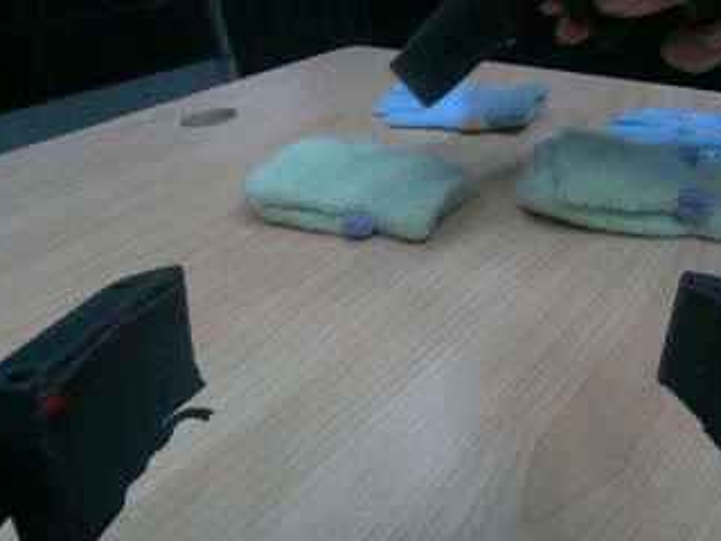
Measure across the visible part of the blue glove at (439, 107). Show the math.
True size ≈ 12.7 cm
Opposite edges: (375, 107), (541, 109)
Size in pixels = √((541 - 375)² + (109 - 107)²) = 166 px
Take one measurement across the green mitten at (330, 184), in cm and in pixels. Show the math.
True size ≈ 11.0 cm
Opposite edges: (252, 171), (455, 205)
Size in pixels = √((455 - 252)² + (205 - 171)²) = 206 px
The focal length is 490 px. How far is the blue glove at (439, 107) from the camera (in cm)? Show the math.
Depth = focal length · true size / size in pixels = 490 · 12.7 / 166 = 37.5 cm
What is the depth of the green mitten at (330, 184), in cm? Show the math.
Depth = focal length · true size / size in pixels = 490 · 11.0 / 206 = 26.2 cm
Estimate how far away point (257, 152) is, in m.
0.352
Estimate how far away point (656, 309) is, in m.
0.185
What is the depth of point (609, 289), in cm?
19.7
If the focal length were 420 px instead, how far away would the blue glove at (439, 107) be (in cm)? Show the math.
Depth = focal length · true size / size in pixels = 420 · 12.7 / 166 = 32.1 cm
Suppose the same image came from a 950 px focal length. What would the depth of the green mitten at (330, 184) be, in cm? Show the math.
Depth = focal length · true size / size in pixels = 950 · 11.0 / 206 = 50.7 cm
